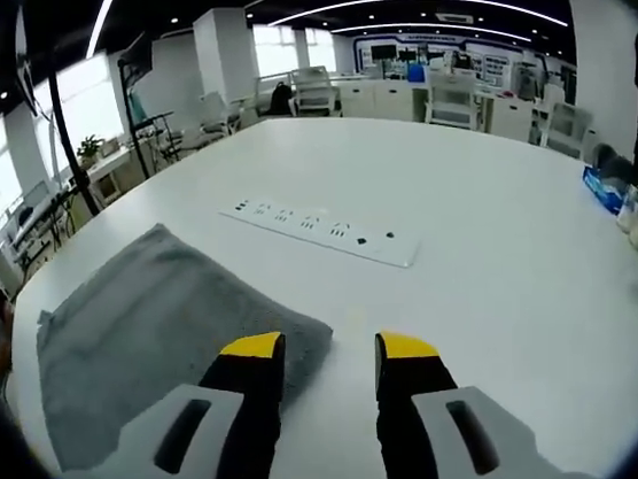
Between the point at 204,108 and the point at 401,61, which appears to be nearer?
the point at 204,108

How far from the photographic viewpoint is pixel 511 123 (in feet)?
4.873

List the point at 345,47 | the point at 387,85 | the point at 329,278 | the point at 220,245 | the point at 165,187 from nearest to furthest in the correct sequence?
the point at 329,278 < the point at 220,245 < the point at 165,187 < the point at 387,85 < the point at 345,47

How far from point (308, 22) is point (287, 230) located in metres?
7.017

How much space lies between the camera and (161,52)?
275.2cm

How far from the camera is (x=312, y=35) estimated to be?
476.8 cm

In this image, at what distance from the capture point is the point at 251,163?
517 millimetres

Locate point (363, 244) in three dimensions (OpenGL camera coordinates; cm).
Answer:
(4.8, -0.5, -26.3)

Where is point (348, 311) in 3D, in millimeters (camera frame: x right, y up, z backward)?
(25, -61, -199)

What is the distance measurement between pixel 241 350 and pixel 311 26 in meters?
7.383

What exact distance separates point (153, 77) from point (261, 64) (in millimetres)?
2384

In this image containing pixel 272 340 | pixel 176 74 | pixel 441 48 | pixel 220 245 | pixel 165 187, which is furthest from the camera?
pixel 441 48

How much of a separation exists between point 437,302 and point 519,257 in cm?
12.6

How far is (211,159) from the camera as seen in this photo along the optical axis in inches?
24.31

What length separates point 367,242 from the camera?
0.864 feet

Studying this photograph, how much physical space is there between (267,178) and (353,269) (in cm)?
27.8

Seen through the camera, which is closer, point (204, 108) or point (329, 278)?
point (329, 278)

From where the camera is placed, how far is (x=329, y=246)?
0.878 feet

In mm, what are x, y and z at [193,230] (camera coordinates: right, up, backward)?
(-189, 12, -332)

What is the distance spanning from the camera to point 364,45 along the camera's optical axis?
5013 millimetres

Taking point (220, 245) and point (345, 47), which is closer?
point (220, 245)

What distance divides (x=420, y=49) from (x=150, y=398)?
6.134 m

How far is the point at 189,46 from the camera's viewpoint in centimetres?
311.7
